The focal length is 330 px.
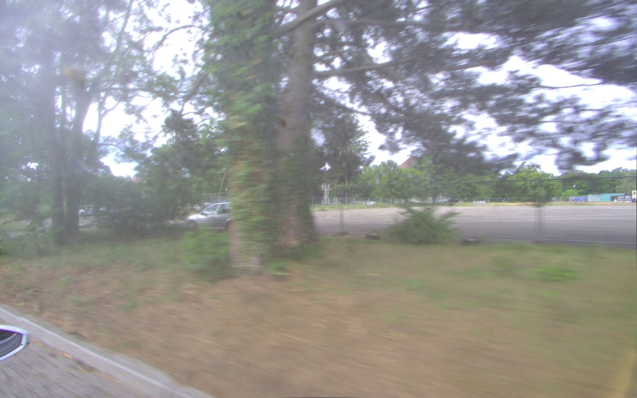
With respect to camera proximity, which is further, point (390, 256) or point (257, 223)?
point (390, 256)

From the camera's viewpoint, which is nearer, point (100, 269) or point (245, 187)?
point (245, 187)

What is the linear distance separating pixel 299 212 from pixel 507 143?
18.6ft

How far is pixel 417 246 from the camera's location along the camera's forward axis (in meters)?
9.03

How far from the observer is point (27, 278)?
559cm

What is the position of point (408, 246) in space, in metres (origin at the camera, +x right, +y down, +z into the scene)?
(2.57, 1.13, 9.31)

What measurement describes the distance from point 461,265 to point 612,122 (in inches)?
193

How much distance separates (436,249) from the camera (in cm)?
803

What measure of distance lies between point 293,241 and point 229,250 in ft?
6.99

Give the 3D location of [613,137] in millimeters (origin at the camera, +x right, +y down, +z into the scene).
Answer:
(6564, -1458, 7258)

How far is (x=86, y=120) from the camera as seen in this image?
11.9m

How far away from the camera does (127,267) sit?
6.25 meters

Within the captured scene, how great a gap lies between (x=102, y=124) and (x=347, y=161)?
9699mm

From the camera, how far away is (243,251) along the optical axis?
4.82m

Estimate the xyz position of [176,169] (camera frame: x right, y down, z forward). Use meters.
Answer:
(-5.13, -1.21, 11.70)

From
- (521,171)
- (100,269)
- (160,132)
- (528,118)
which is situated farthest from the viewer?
(160,132)

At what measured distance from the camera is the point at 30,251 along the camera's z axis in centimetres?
931

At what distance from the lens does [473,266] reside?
5694 mm

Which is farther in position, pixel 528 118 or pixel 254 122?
pixel 528 118

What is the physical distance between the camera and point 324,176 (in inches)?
595

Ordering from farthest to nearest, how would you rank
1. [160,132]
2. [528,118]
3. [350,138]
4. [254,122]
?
1. [350,138]
2. [160,132]
3. [528,118]
4. [254,122]

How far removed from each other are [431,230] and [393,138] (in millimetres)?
4934

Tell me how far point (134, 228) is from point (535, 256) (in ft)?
40.6
